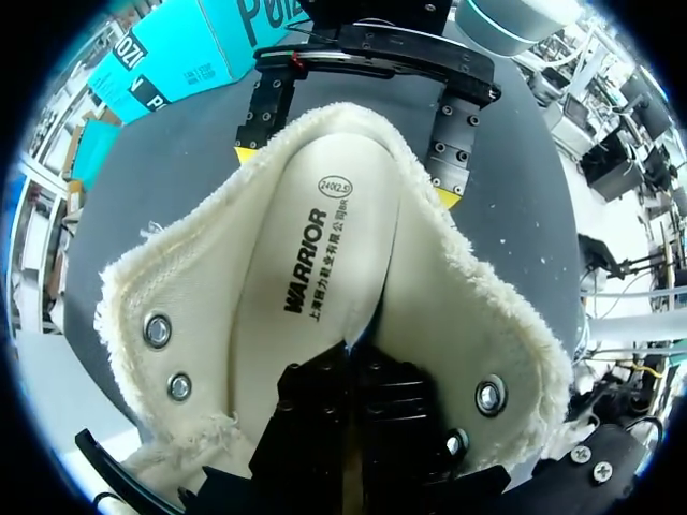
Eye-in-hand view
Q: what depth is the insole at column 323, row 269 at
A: ~11.1 cm
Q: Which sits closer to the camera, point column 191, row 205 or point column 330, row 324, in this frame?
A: point column 330, row 324
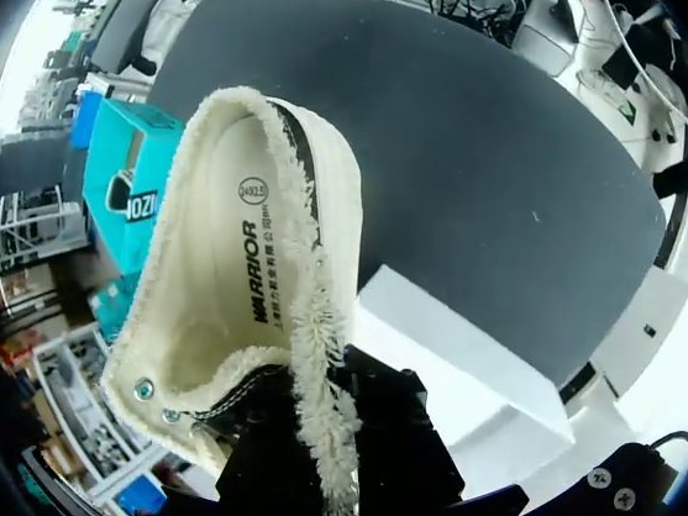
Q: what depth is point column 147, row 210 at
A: ~36.4 cm
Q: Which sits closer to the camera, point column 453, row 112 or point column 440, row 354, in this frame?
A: point column 440, row 354
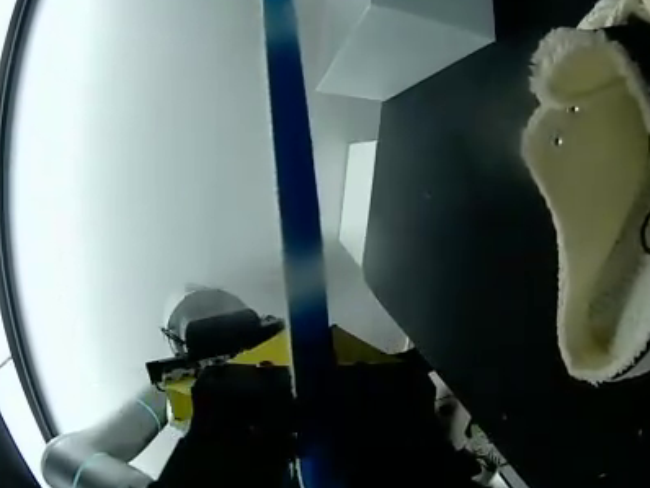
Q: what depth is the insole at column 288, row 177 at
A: ~8.0 cm
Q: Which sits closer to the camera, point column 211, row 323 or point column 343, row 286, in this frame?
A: point column 211, row 323
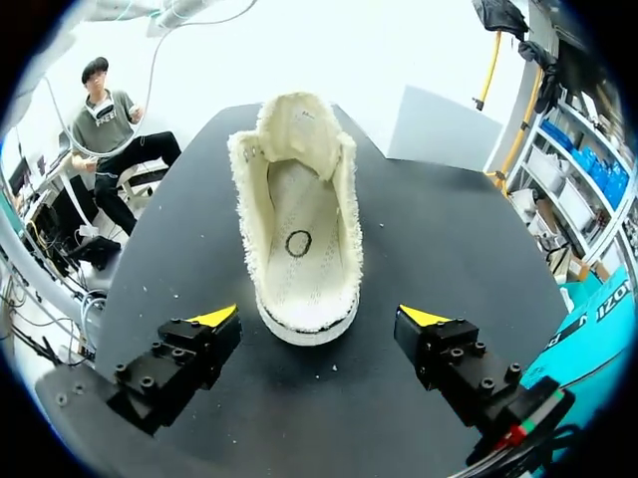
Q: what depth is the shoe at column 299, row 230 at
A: ~20.1 cm
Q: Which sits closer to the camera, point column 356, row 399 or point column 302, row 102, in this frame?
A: point column 356, row 399
